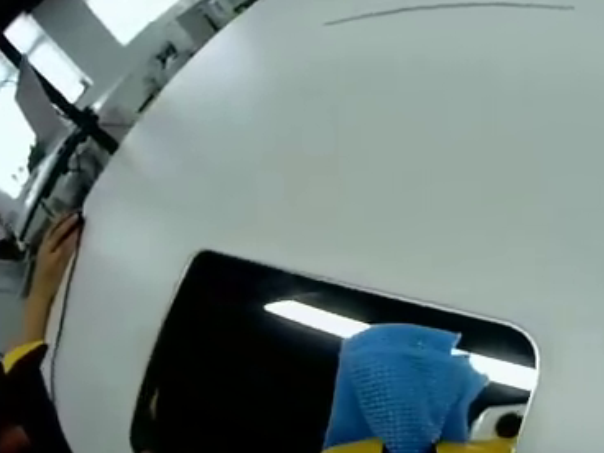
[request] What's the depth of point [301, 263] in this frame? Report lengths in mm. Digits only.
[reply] 194
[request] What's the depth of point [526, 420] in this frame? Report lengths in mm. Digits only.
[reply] 93
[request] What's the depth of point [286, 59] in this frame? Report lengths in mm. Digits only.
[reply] 386
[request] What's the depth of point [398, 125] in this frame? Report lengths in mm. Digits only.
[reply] 216
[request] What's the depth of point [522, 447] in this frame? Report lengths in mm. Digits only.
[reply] 89
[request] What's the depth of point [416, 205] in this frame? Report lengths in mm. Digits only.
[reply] 174
